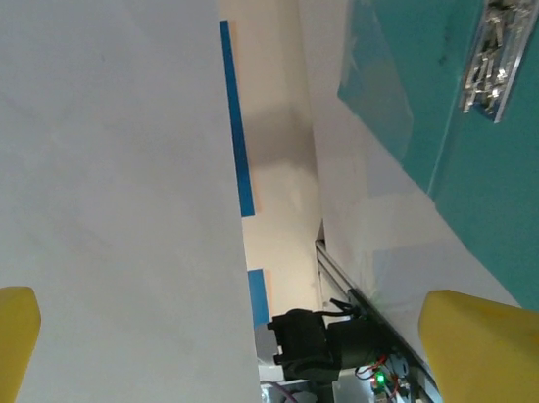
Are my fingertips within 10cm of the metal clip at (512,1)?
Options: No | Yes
No

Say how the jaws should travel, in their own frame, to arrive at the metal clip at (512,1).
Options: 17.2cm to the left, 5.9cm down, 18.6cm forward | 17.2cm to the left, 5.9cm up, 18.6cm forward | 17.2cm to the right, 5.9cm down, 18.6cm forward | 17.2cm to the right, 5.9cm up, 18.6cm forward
17.2cm to the right, 5.9cm up, 18.6cm forward

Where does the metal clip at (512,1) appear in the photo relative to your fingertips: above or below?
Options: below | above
above

